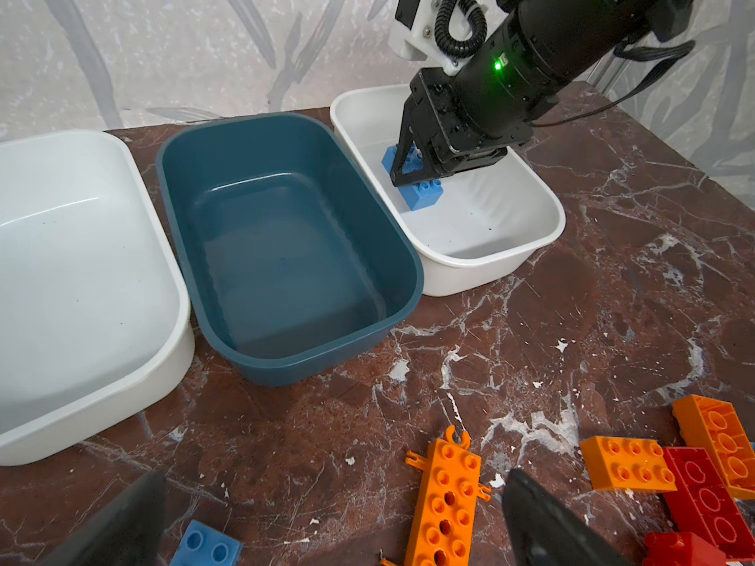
Would moving the gripper 200 mm in its pointing direction leave it still before the white tub at <498, 215>? (Y/N)
Answer: Y
In the camera on the hand, the red lego at <705, 512> is how much up or down from the gripper center line? Measure in mm.
Answer: down by 134
Which way to the studs-up blue brick at <203, 562> from the tool tip, left or right?
Answer: left
For this image, determine the depth of the studs-up blue brick at <203, 562>. Measure in mm. Number only.
Answer: 187
how much do we shift the wrist sideways to center the fingers on the white tub at <498, 215>
Measure in mm.
Answer: right by 185
Tell me whether the red lego at <705, 512> is left or right of the end effector.
Answer: right
I want to point straight at the studs-up blue brick at <203, 562>. In my camera view, up or down?
Answer: down
